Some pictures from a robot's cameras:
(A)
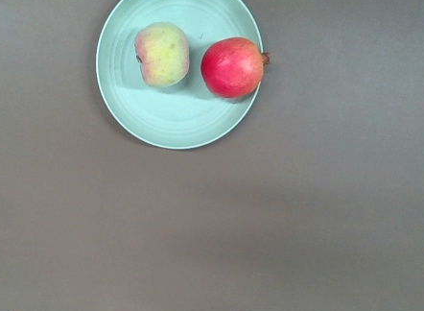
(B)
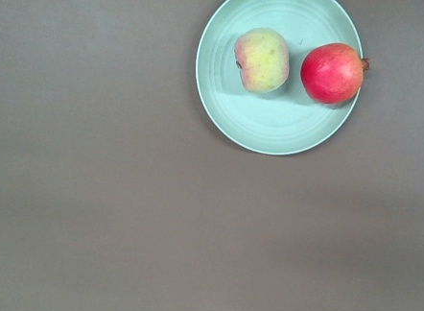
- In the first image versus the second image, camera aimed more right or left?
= right
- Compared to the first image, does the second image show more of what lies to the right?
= no
